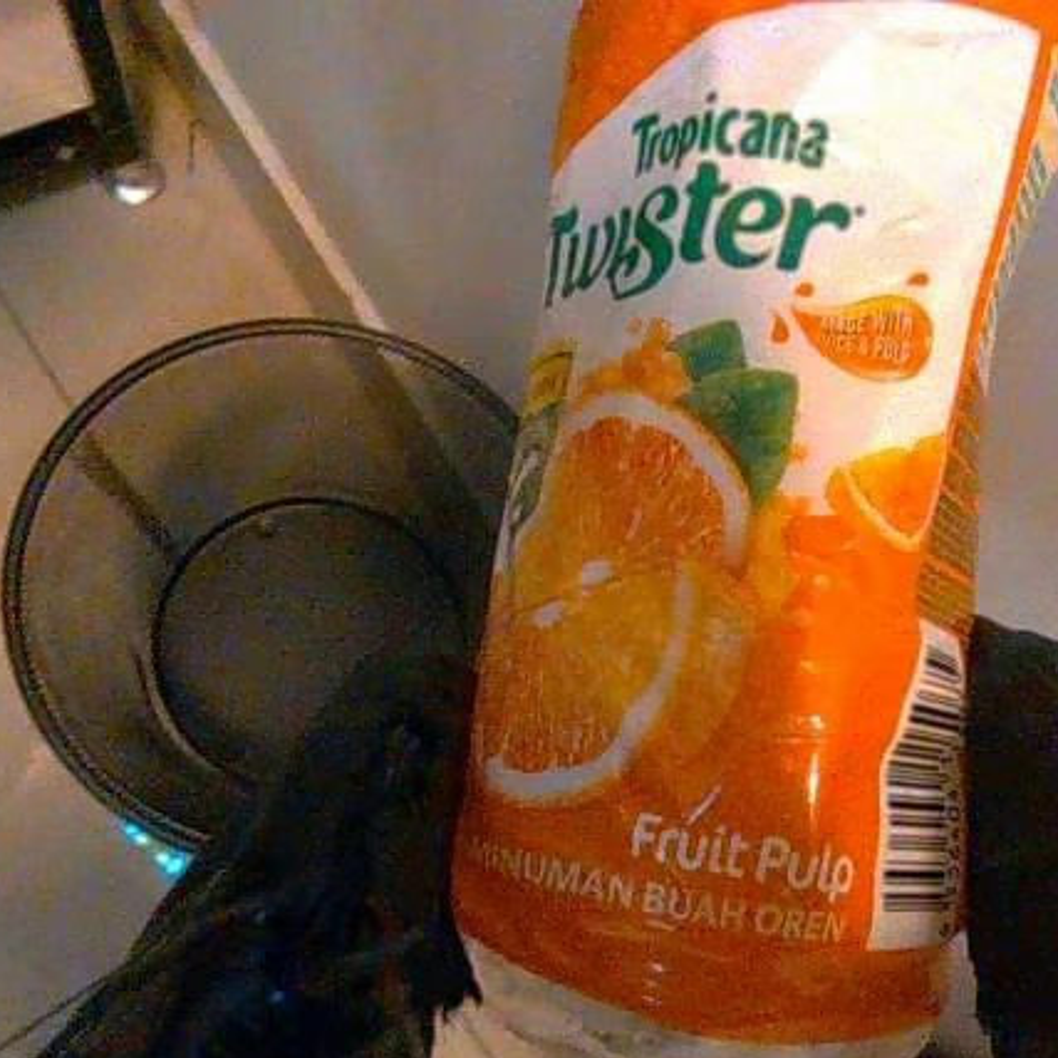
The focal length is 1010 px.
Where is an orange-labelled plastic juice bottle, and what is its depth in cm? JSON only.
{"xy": [712, 828], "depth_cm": 7.3}
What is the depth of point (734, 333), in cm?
7.8
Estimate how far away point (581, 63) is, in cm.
8.9
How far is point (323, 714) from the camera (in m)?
0.082
